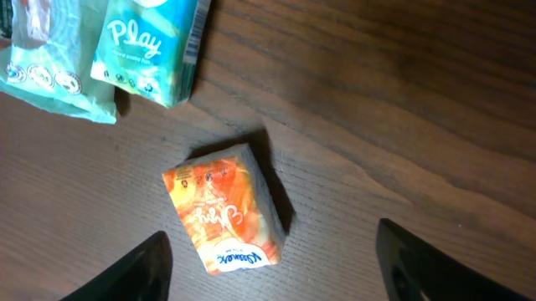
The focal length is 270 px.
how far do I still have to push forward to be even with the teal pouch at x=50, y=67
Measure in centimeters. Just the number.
8.1

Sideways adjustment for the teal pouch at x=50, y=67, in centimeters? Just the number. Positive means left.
11.9

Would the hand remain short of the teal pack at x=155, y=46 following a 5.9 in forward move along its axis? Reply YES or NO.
NO

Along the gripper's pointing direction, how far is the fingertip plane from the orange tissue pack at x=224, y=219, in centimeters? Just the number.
5.0

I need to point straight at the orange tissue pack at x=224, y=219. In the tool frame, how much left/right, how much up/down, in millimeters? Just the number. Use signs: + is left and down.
(23, 28)

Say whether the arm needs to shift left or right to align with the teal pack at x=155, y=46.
left

